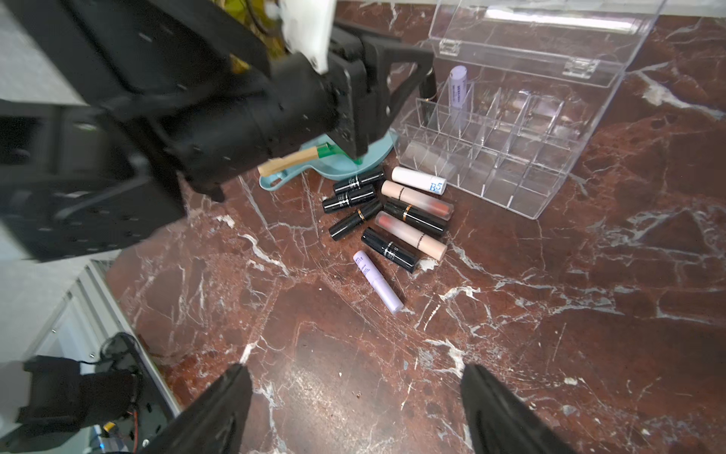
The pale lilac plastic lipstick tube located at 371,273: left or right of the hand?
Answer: right
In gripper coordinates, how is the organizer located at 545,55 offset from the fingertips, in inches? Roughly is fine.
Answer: Using the gripper's own axes, the move from the fingertips to the organizer located at 545,55 is 7 in right, 5 in up and 8 in forward.
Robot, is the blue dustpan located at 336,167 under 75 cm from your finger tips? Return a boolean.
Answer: true
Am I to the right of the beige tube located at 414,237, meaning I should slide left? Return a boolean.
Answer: false
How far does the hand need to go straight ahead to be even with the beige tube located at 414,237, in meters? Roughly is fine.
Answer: Looks like 0.20 m.
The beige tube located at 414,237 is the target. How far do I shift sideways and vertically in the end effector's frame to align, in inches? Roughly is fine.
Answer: It's 3 in right and 2 in down in the gripper's frame.
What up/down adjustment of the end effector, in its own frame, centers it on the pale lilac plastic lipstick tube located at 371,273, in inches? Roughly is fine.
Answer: Move 4 in down.
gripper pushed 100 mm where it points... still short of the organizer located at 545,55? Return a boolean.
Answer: true
